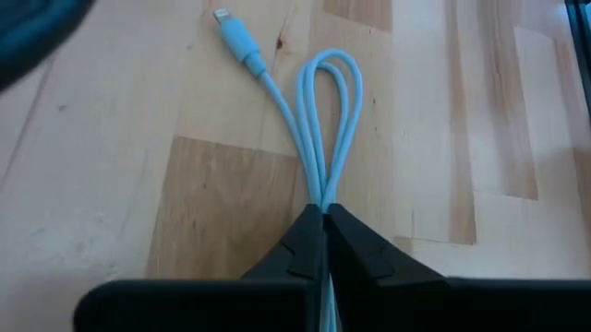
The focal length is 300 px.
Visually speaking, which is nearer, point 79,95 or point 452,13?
point 79,95

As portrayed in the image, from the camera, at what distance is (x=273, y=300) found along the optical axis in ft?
0.116

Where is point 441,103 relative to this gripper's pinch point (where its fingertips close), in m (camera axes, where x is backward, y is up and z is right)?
(-0.004, 0.044, 0.045)

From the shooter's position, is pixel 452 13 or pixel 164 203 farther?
pixel 452 13

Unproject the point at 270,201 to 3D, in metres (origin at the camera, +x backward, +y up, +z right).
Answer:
(-0.091, -0.010, -0.008)

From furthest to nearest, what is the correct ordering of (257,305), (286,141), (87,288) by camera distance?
1. (286,141)
2. (87,288)
3. (257,305)

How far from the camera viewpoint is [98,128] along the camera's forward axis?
79 mm

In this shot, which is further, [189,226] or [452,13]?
[452,13]

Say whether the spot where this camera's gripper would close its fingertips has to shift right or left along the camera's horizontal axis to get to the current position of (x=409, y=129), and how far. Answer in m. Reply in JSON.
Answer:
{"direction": "right", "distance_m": 0.030}

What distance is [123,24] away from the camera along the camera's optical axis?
0.282 ft

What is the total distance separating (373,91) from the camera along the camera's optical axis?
0.350 feet

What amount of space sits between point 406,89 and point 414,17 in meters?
0.032

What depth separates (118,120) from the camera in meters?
0.081

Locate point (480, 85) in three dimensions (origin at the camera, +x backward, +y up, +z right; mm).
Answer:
(-121, 34, 75)

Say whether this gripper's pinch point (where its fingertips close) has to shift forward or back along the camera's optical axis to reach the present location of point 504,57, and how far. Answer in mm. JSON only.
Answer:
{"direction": "forward", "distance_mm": 18}

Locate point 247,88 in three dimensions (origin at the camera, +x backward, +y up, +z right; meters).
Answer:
(-0.095, 0.026, -0.016)

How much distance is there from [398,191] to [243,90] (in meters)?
0.061

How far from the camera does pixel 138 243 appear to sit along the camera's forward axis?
79 mm

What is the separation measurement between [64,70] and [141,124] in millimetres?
24

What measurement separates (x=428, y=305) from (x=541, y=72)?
14.6 centimetres

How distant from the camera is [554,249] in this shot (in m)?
0.117

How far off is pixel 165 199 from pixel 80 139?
2.6 cm

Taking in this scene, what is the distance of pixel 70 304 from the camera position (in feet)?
0.236

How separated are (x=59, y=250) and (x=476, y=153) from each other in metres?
0.136

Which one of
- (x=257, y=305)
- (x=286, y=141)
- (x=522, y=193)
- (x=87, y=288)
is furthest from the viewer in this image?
(x=522, y=193)

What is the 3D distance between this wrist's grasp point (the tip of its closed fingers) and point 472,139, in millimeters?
65

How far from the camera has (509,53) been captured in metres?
0.129
